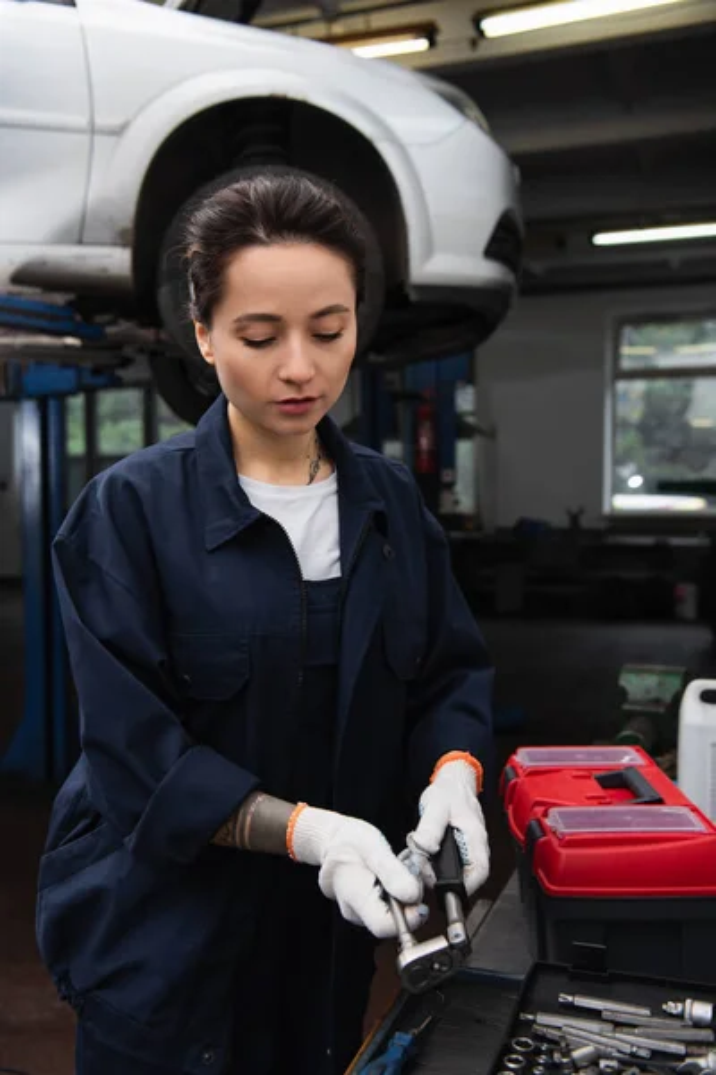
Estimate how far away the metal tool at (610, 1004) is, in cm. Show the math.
Opposite edges: (558, 998), (651, 1013)
Actual span across the line of sight ~ 9.1 cm
Apparent span = sqrt((651 - 558)**2 + (1013 - 998)**2) = 94 px
Focal length ~ 1000 px
Depth = focal length * actual span / apparent span = 1000 * 9.1 / 94 = 96.8 cm
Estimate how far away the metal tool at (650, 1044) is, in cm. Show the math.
Opposite edges: (616, 1040), (687, 1050)
Actual span across the line of sight ~ 6.5 cm
Apparent span = sqrt((687 - 616)**2 + (1050 - 1040)**2) = 72 px
Depth = focal length * actual span / apparent span = 1000 * 6.5 / 72 = 90.3 cm
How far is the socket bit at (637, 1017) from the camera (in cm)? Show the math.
Opposite edges: (592, 1009), (670, 1015)
Actual span across the line of sight ~ 7.4 cm
Apparent span = sqrt((670 - 592)**2 + (1015 - 1009)**2) = 78 px
Depth = focal length * actual span / apparent span = 1000 * 7.4 / 78 = 94.9 cm
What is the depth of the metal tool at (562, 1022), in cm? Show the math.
Opposite edges: (520, 1018), (614, 1027)
Actual span across the line of sight ~ 8.8 cm
Apparent span = sqrt((614 - 520)**2 + (1027 - 1018)**2) = 94 px
Depth = focal length * actual span / apparent span = 1000 * 8.8 / 94 = 93.6 cm
